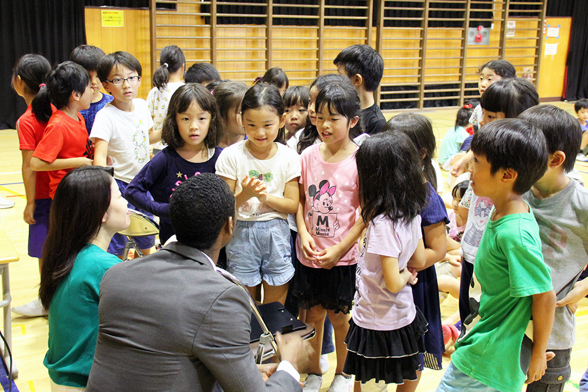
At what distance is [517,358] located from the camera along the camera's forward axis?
54.1 inches

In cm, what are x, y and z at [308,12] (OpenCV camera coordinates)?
(26, -324, 922)

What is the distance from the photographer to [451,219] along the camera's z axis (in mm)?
2988

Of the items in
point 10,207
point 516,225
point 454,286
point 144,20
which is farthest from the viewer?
point 144,20

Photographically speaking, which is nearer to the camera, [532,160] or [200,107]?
[532,160]

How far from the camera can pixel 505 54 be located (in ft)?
36.9

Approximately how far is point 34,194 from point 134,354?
71.5 inches

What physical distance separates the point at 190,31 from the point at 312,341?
7.32 meters

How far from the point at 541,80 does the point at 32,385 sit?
40.0 ft

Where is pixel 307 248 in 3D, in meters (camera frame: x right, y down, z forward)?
(0.05, 0.20, 1.97)

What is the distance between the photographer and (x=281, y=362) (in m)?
1.30

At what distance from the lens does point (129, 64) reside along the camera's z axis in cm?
272

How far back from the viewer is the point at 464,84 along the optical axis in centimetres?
1062

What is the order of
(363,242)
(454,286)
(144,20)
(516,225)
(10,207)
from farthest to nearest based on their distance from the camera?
(144,20) > (10,207) > (454,286) > (363,242) > (516,225)

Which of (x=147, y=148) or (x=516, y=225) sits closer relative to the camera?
(x=516, y=225)

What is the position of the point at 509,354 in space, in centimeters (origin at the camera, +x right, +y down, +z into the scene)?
(57, 42, 137)

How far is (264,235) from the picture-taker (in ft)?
6.58

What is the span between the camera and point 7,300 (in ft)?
7.09

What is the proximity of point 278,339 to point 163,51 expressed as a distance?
3.03 meters

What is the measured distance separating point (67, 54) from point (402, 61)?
6.13 metres

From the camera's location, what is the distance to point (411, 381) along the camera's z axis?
71.0 inches

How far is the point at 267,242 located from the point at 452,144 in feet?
12.9

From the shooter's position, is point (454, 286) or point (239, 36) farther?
point (239, 36)
